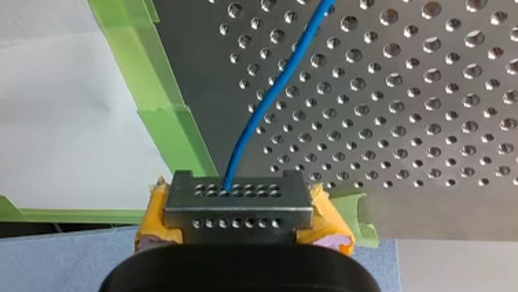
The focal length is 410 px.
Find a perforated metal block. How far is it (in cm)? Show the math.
Pixel: (254, 214)
Opposite edges: (165, 207), (311, 207)
Size in pixels = 311 - 165 = 146 px
Actual size ≈ 3.8 cm
Distance = focal length * actual size / size in pixels = 410 * 3.8 / 146 = 10.7 cm
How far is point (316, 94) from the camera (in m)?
0.266
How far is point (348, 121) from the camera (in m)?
0.279
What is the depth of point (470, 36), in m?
0.217
